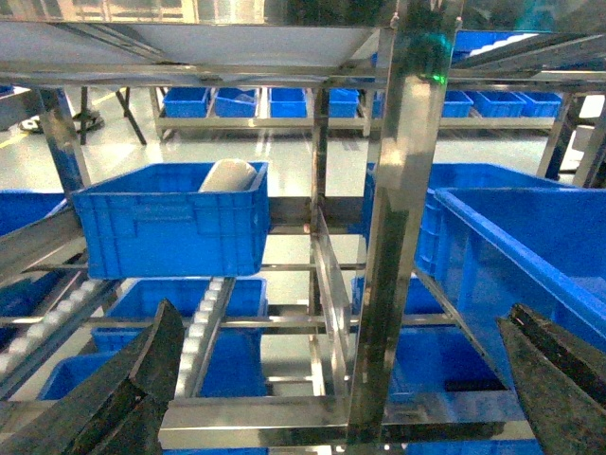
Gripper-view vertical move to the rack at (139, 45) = up
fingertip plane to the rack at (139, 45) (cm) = 30.2
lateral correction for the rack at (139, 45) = left
